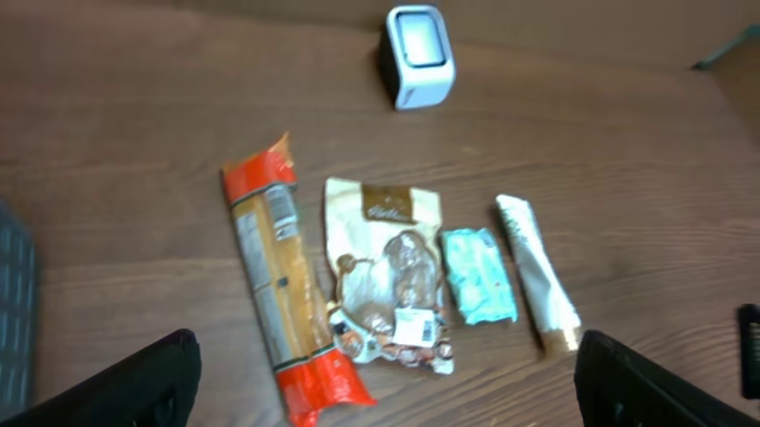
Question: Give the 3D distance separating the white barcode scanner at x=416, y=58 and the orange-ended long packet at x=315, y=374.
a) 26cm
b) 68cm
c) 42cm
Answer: c) 42cm

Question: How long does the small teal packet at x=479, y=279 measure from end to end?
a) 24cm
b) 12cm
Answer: b) 12cm

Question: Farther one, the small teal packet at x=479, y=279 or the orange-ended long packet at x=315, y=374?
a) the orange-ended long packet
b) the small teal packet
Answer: b) the small teal packet

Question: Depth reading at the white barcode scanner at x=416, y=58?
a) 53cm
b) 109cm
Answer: a) 53cm

